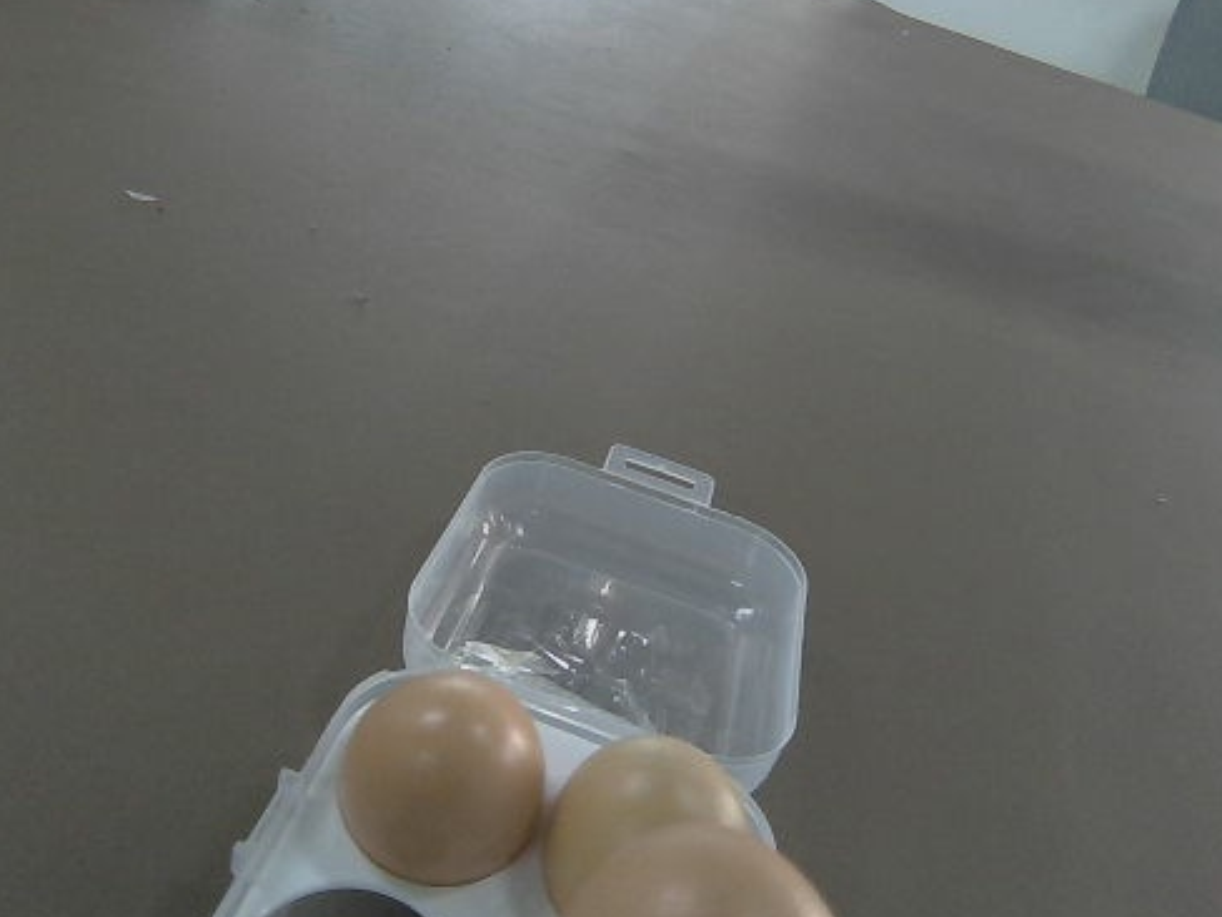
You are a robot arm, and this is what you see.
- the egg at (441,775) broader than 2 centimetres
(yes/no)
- Yes.
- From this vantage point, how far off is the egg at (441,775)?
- Approximately 22.3 centimetres.
